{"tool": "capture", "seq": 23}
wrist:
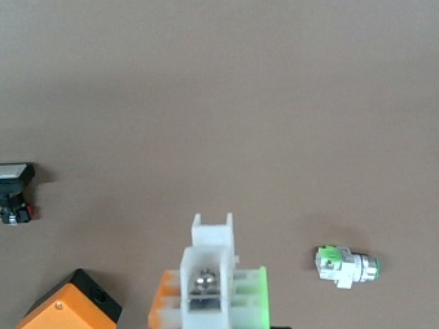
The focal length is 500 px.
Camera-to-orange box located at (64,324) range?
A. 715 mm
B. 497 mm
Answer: B.
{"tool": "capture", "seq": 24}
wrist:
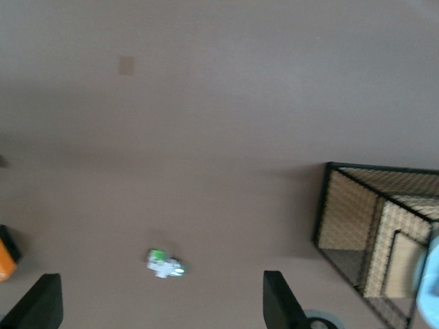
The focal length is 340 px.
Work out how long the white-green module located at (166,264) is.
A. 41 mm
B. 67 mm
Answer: B.
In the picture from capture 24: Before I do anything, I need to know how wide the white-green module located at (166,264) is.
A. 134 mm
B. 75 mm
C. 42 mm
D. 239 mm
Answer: C.
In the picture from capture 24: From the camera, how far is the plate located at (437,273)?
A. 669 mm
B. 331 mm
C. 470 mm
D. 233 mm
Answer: C.
